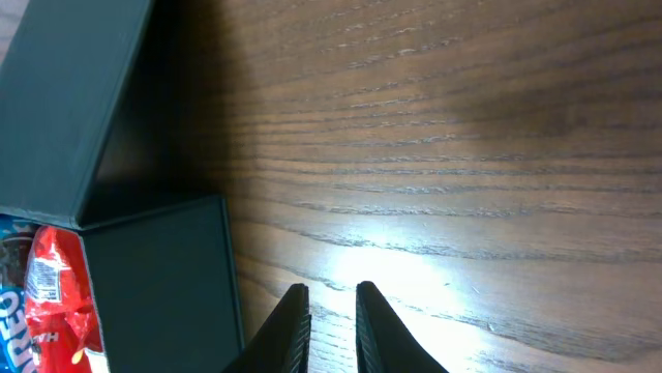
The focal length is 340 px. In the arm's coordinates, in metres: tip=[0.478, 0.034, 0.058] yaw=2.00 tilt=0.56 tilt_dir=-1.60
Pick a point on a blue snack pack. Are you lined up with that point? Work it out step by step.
Blue snack pack: at (17, 228)
Spot straight below the gripper: (401, 238)
Error right in the picture ≈ -0.257 m
Error up in the picture ≈ -0.022 m, after correcting for the viewing angle (in raw pixels, the point is above the landing spot)
Picture right, in the arm's axes = (cos(yaw), sin(yaw)) = (cos(2.00), sin(2.00)) = (-0.416, 0.909)
Picture up, in the arm's axes = (-sin(yaw), cos(yaw)) = (-0.909, -0.416)
Move = error right × picture right + error up × picture up = -0.257 × (-0.416, 0.909) + (-0.022) × (-0.909, -0.416) = (0.127, -0.224) m
New position = tip + move = (0.478, 0.034) + (0.127, -0.224) = (0.605, -0.190) m
Distance to move = √(0.127² + (-0.224)²) = 0.257 m
Lined up (within 0.02 m)? 0.257 ≥ 0.02, so no
